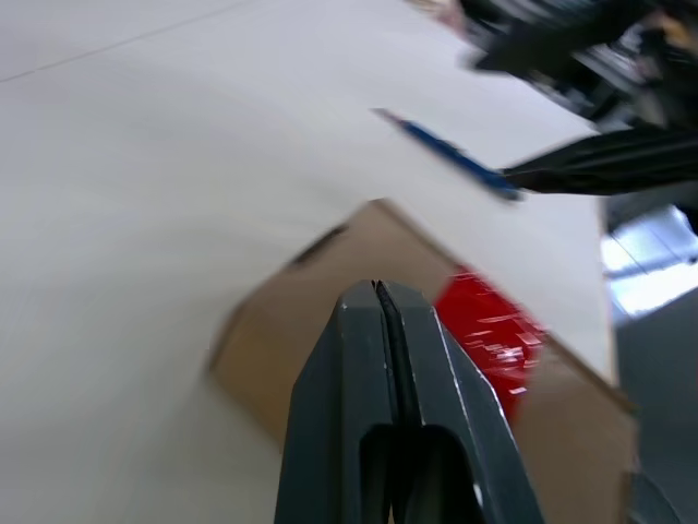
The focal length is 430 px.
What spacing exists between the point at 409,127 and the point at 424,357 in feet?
0.96

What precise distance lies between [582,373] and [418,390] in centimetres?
12.2

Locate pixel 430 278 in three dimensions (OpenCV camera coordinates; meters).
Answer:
(0.029, 0.005, 0.151)

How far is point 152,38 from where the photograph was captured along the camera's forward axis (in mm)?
270

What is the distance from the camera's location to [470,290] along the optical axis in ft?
0.50

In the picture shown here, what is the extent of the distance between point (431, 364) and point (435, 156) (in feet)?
0.91

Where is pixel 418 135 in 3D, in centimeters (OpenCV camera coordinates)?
(5.3, -9.7, 32.6)

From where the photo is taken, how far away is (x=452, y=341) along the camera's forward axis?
70 mm

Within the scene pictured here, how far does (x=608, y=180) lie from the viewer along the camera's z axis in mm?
160

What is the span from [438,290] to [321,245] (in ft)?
0.14

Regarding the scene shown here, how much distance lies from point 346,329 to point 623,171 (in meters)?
0.14

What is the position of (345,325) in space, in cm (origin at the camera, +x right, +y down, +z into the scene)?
(0.0, 1.0, 6.9)

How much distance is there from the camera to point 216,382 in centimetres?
15.5

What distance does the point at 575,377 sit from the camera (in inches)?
5.93

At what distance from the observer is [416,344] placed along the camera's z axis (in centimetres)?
6.6

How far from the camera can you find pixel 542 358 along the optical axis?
0.480ft

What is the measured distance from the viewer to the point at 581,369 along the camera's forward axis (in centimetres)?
15.6
